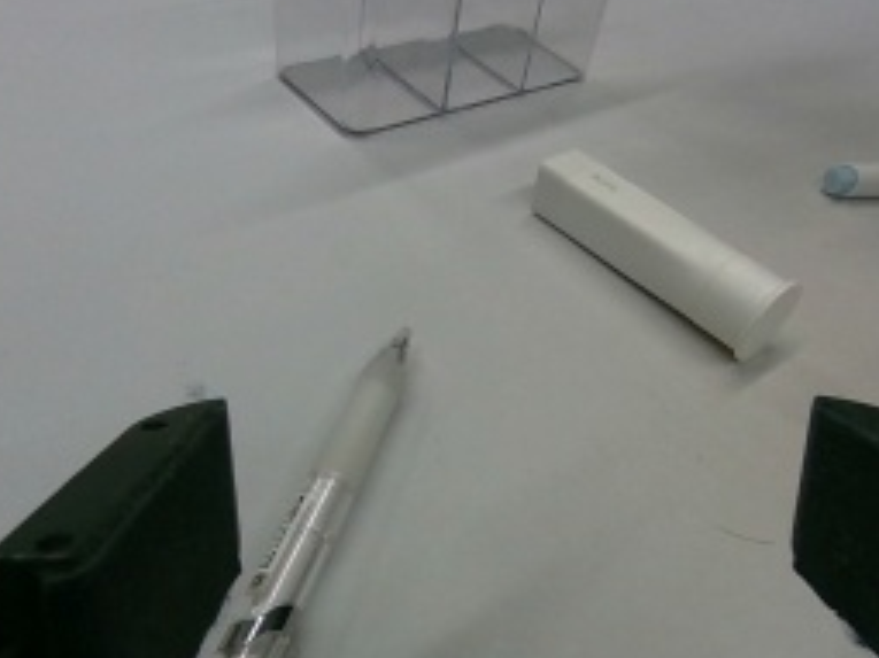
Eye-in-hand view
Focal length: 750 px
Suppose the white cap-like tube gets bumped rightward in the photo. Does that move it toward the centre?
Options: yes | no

no

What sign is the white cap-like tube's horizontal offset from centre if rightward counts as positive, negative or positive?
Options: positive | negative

positive

